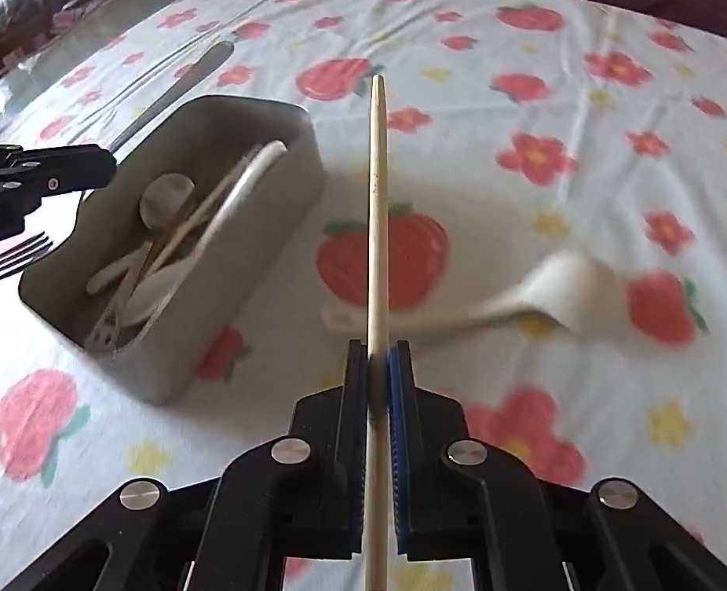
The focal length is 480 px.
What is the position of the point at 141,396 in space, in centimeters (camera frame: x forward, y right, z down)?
(24.1, -12.0, 5.7)

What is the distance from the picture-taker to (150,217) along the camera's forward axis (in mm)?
318

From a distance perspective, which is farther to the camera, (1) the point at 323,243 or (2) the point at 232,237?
(1) the point at 323,243

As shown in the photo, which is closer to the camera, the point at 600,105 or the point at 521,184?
the point at 521,184

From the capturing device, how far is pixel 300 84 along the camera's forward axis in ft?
1.39

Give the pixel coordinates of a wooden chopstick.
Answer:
(377, 196)

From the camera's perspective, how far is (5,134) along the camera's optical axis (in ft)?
1.63

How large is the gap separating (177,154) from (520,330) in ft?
0.91

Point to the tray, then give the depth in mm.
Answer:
(263,211), 273 mm

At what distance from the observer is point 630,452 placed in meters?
0.20

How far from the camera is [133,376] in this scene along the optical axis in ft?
0.73

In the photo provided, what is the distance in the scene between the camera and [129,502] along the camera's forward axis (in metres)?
0.07

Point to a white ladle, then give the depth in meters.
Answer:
(506, 310), 0.251 meters

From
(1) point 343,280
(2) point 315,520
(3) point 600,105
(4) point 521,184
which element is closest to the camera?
(2) point 315,520

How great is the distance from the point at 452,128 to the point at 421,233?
4.40 inches

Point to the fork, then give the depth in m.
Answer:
(20,255), 0.215 m

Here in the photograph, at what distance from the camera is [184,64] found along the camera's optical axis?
1.638ft

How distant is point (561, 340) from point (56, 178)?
25.8cm

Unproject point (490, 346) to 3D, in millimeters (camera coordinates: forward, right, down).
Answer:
(246, 66, 27)

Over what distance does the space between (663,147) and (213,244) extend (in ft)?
1.09

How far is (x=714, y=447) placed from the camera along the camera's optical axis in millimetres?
190
